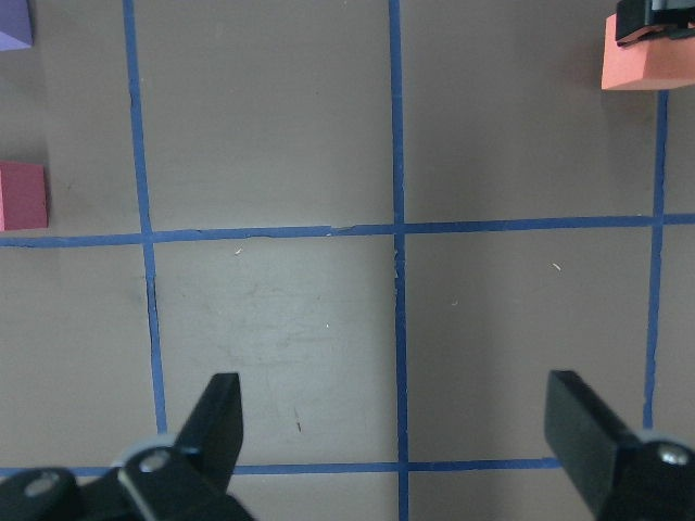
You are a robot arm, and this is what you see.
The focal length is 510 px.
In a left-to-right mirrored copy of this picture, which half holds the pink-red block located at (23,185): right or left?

right

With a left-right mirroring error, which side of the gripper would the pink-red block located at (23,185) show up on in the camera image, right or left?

right

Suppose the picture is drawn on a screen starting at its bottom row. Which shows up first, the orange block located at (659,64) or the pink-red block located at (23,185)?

the pink-red block

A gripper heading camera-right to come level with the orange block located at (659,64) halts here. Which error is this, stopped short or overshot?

stopped short

